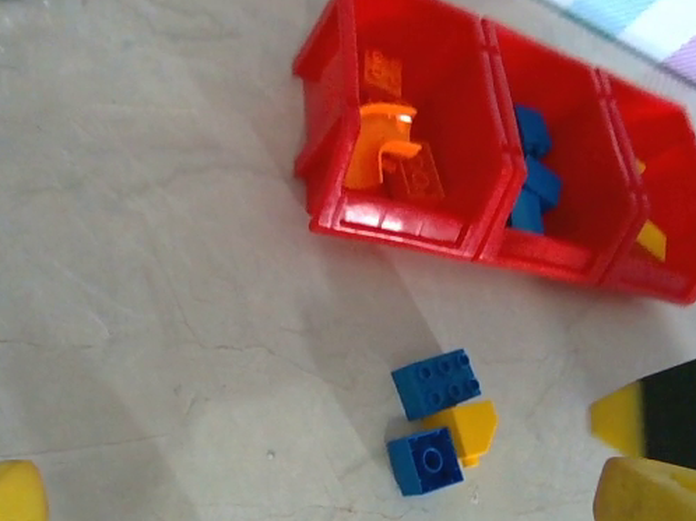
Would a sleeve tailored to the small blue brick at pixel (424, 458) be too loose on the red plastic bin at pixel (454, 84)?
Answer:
No
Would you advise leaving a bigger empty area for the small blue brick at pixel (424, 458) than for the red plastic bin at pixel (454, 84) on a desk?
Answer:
No
